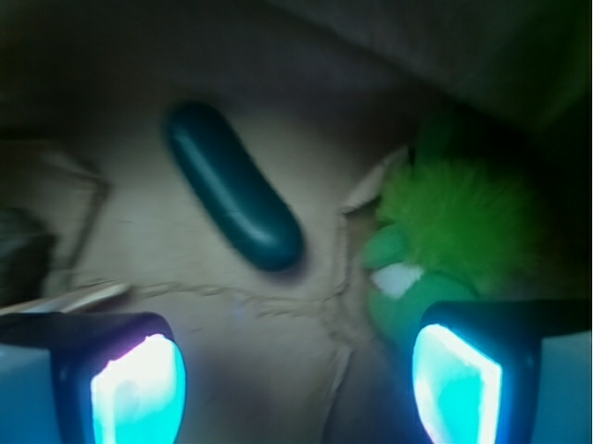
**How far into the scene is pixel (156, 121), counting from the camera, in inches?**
Depth: 4.9 inches.

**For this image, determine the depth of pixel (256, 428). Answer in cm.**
About 10.5 centimeters from the camera.

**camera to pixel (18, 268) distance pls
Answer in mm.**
Around 99 millimeters.

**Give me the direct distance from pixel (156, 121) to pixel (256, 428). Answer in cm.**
Around 12.5 centimeters, point to point.

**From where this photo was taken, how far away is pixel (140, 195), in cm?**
Approximately 12.1 centimeters.

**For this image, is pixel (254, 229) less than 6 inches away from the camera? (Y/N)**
Y

